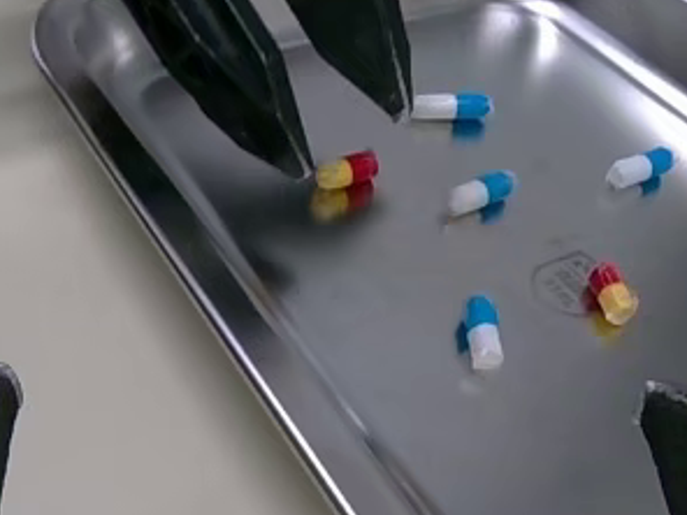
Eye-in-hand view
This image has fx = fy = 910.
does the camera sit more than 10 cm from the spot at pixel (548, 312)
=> Yes
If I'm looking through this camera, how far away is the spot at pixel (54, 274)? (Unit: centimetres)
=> I'd estimate 21.3 cm.
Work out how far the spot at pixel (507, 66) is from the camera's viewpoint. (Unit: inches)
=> The spot at pixel (507, 66) sits about 12.1 in away.
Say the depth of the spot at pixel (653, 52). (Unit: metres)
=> Maybe 0.313 m.
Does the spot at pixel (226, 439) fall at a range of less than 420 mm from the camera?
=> Yes
